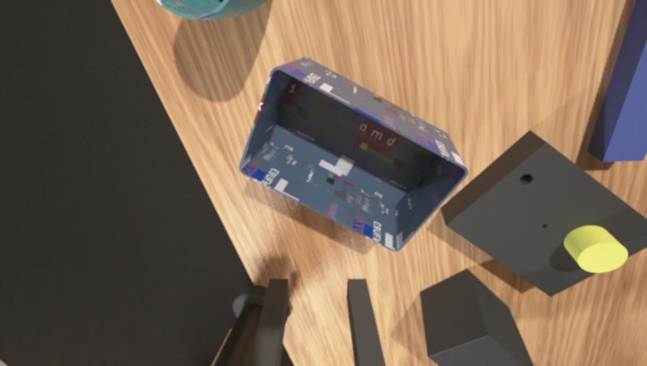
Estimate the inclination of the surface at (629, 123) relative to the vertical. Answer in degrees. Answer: 90
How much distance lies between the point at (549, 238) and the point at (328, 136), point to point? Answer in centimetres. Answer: 23.4
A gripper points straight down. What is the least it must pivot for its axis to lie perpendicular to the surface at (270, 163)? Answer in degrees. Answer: 90
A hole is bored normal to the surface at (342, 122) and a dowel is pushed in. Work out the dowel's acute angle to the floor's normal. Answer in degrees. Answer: 0
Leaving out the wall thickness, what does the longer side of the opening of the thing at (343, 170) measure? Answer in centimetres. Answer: 15.9
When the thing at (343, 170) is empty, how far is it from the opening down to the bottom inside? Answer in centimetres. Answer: 7.4
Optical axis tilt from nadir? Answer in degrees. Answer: 31
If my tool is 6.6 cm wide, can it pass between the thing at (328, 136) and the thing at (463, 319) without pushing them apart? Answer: Yes.
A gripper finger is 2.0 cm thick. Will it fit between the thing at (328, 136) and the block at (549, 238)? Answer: Yes.
